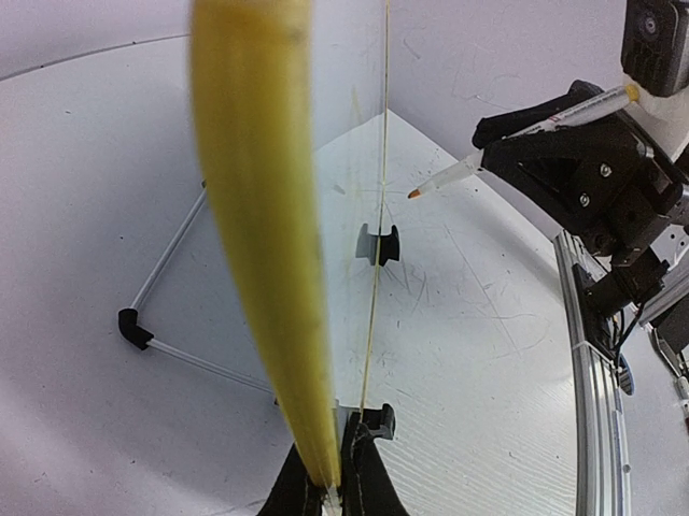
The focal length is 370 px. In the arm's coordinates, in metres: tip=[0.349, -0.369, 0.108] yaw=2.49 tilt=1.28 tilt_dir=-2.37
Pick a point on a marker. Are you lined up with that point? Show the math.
Marker: pixel (616, 99)
Spot straight below the gripper: (241, 484)
Error right in the picture ≈ 0.092 m
Error up in the picture ≈ 0.114 m
Picture right, in the arm's axes = (cos(yaw), sin(yaw)) = (cos(2.49), sin(2.49)) = (-0.795, 0.606)
Picture up, in the arm's axes = (-sin(yaw), cos(yaw)) = (-0.606, -0.795)
Move = error right × picture right + error up × picture up = 0.092 × (-0.795, 0.606) + 0.114 × (-0.606, -0.795) = (-0.142, -0.035) m
New position = tip + move = (0.349, -0.369) + (-0.142, -0.035) = (0.207, -0.404) m
Length of the move = √((-0.142)² + (-0.035)²) = 0.146 m
Lined up (within 0.02 m)? 0.146 ≥ 0.02, so no
